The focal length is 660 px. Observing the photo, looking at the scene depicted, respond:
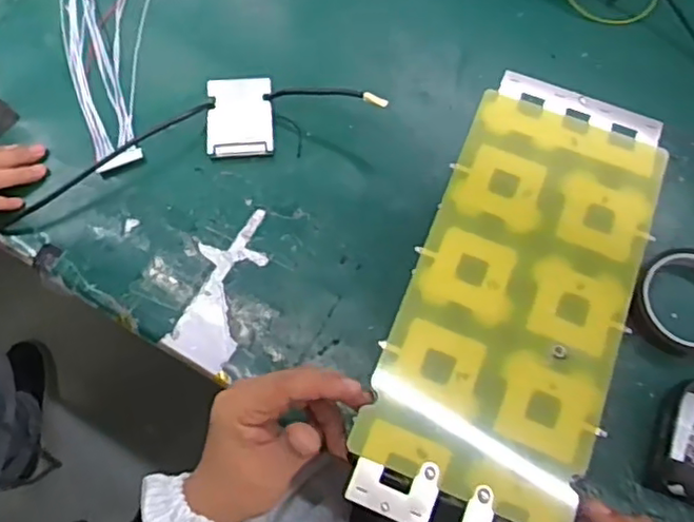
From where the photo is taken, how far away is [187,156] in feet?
2.008

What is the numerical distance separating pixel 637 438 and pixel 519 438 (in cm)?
19.5

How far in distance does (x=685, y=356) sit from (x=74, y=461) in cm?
96.7

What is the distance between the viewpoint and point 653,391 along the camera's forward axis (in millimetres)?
554

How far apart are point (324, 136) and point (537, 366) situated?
1.019ft

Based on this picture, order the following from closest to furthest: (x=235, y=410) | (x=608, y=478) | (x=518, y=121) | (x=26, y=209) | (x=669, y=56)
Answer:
(x=235, y=410) < (x=518, y=121) < (x=608, y=478) < (x=26, y=209) < (x=669, y=56)

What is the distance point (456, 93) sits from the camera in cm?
64.9

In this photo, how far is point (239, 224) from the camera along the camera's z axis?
59.6 centimetres

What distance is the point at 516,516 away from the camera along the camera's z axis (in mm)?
390

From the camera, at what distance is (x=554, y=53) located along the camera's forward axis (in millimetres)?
656

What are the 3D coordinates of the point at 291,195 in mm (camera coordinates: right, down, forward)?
(-51, -60, 609)

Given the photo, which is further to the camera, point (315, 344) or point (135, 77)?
point (135, 77)

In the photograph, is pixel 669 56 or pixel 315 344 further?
pixel 669 56

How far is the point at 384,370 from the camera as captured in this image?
417 millimetres

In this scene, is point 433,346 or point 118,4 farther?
point 118,4

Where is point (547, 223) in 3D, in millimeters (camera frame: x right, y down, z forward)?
(136, -26, 450)

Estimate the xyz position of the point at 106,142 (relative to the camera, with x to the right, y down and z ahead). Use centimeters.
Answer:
(-22.3, -10.9, 61.3)

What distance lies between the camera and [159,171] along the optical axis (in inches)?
23.90

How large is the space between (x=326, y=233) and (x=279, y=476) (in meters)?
0.245

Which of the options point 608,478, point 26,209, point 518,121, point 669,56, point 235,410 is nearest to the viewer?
point 235,410

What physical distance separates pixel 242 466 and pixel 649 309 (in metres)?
0.363

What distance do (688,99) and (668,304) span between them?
220 mm

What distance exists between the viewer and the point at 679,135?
63.6 cm
